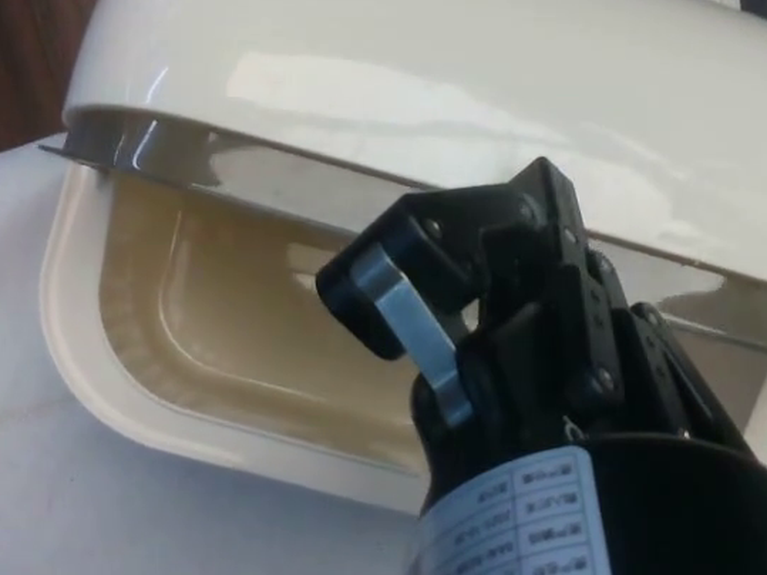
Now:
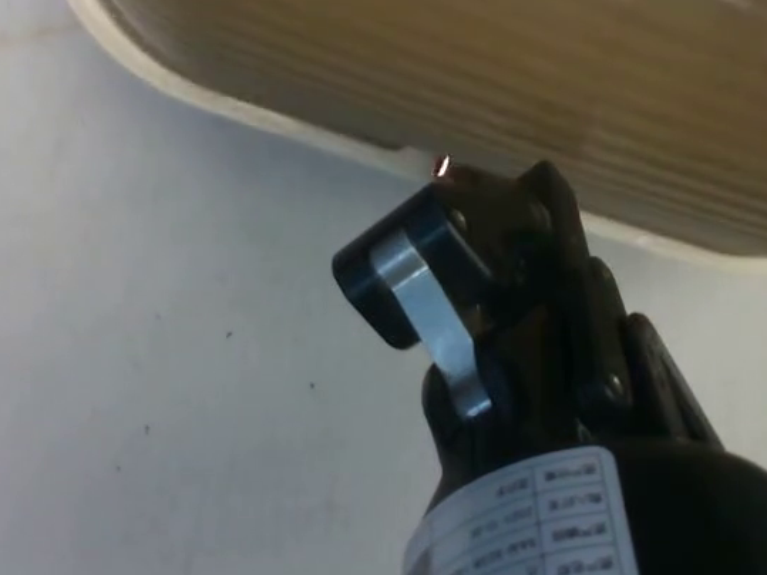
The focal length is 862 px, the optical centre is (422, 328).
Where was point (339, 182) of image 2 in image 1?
[296, 517]
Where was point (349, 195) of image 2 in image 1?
[305, 528]
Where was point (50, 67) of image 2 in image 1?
[47, 435]
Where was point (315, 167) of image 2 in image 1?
[274, 504]
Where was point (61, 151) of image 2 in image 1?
[50, 507]
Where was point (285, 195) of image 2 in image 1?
[247, 532]
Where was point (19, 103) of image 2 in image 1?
[17, 467]
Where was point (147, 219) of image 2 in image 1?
[121, 564]
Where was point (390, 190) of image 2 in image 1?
[342, 520]
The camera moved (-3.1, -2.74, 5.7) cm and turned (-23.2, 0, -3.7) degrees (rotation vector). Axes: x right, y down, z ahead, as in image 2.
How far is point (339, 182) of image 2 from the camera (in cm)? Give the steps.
In image 1: (296, 517)
Lens distortion: small
With the camera's turn undone = (296, 517) rotated by (23.2, 0, 3.7) degrees = (296, 155)
Parallax in x = 296 − 339 = -43 px
Pixels from centre = 296 − 422 = -126 px
Depth = (focal length × move right − pixels from centre × move ahead) ÷ parallax = (862 × (-3.1) − (-126) × 5.7) ÷ (-43) = (-2672.2 − (-718.2)) ÷ (-43) = -1954 ÷ (-43) = 45.4 cm
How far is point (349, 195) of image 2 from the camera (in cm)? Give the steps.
In image 1: (305, 528)
Lens distortion: small
With the camera's turn undone = (305, 528) rotated by (23.2, 0, 3.7) degrees = (305, 166)
Parallax in x = 305 − 349 = -44 px
Pixels from centre = 305 − 422 = -117 px
Depth = (focal length × move right − pixels from centre × move ahead) ÷ parallax = (862 × (-3.1) − (-117) × 5.7) ÷ (-44) = (-2672.2 − (-666.9)) ÷ (-44) = -2005.3 ÷ (-44) = 45.6 cm
